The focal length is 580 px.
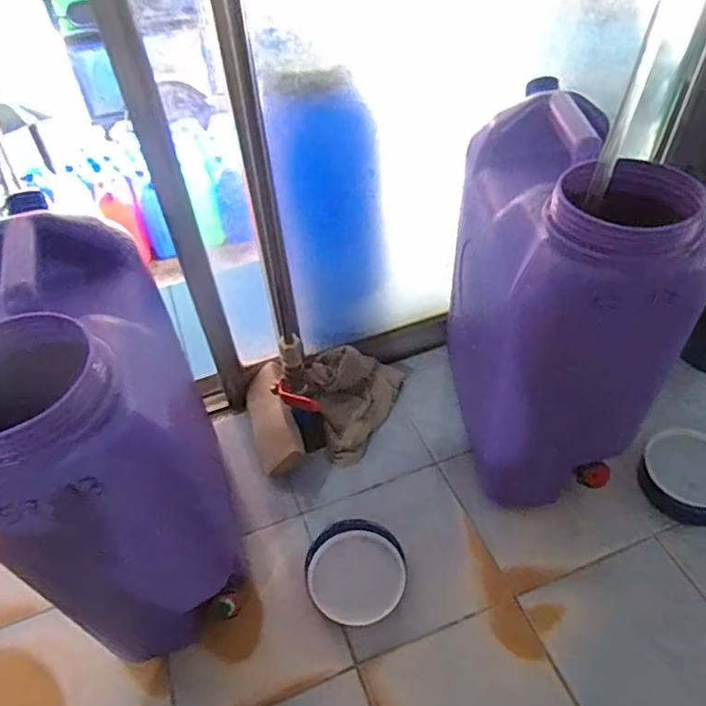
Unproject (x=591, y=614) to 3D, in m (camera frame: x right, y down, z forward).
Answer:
(0.274, 0.301, 0.661)

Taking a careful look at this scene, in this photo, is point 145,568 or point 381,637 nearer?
point 145,568

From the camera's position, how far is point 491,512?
0.759 metres

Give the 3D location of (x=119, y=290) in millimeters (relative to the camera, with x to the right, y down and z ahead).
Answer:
(-227, -61, 562)

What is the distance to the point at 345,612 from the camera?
66.5cm

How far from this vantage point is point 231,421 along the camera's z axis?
901 millimetres

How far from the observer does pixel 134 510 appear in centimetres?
46.3

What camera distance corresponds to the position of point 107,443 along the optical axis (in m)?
0.401

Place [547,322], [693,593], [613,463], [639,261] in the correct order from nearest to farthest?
[639,261]
[547,322]
[693,593]
[613,463]

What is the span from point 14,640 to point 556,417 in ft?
2.221

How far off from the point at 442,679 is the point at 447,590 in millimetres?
96

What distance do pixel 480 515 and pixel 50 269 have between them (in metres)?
0.578

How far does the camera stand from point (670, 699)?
23.53 inches

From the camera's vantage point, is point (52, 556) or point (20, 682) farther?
point (20, 682)

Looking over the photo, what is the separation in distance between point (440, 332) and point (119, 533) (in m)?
0.614

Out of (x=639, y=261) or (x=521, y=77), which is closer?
(x=639, y=261)

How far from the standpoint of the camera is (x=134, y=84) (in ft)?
1.861

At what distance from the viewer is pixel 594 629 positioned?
64.9 centimetres

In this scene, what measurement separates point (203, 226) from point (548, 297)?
42.6 centimetres

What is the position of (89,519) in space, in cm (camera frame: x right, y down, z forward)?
(-19.9, 12.6, 43.0)

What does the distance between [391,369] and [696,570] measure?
0.478 m

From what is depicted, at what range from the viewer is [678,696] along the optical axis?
59.8 cm

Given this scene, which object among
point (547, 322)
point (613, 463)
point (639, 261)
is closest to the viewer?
point (639, 261)
